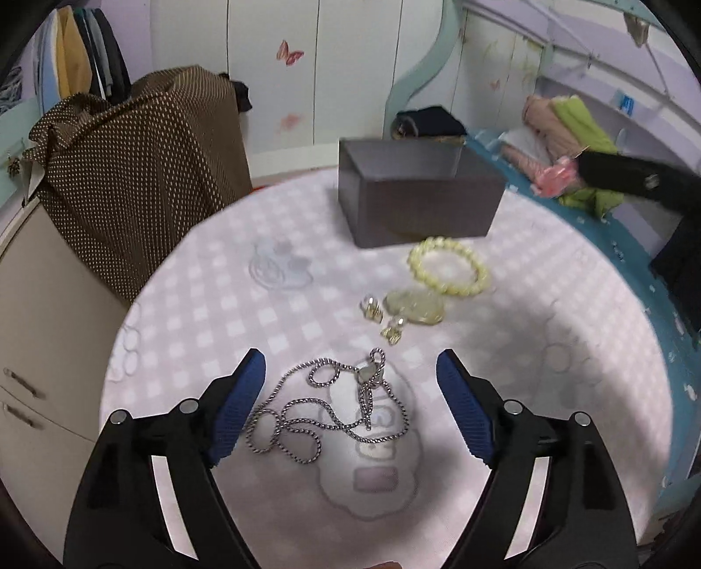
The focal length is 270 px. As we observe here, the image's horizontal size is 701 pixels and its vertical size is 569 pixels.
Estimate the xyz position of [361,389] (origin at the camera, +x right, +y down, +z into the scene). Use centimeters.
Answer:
(0.6, 6.4, 15.0)

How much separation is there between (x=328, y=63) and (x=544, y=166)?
114.1 cm

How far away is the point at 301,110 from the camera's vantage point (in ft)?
3.563

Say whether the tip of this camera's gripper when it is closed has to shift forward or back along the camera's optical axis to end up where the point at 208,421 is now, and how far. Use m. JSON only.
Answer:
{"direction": "back", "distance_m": 0.066}

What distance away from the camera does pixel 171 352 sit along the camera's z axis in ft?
0.509

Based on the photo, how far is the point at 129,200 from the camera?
17.17 inches

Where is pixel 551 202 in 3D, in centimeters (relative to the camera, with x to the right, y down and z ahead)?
(92.3, -36.3, 94.9)

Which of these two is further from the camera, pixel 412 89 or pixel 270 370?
pixel 412 89

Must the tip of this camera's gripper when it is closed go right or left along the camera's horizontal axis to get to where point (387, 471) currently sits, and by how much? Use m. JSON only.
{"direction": "right", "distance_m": 0.020}

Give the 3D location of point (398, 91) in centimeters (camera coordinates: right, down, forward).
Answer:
(24.1, -97.0, 111.1)

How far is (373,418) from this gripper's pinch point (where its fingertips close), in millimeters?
45

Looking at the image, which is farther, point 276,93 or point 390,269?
point 276,93

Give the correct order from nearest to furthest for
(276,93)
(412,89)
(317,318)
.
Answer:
(317,318) < (276,93) < (412,89)

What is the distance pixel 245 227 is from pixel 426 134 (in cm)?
112.6

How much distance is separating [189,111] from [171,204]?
0.686 feet

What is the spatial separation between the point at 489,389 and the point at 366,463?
0.270 ft

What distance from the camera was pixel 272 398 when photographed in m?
0.143

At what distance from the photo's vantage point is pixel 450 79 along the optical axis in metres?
1.109

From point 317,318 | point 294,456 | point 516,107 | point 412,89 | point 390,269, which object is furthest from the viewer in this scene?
point 516,107

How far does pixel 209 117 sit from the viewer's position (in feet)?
1.641

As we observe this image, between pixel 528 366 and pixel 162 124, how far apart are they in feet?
2.126

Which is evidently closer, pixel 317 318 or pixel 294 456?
pixel 294 456

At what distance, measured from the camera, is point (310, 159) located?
1102mm

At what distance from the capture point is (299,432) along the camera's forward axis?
130 mm

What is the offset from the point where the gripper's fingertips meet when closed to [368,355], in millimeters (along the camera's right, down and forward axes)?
(11, 12, 35)

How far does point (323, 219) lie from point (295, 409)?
180 mm

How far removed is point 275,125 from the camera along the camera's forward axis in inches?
43.35
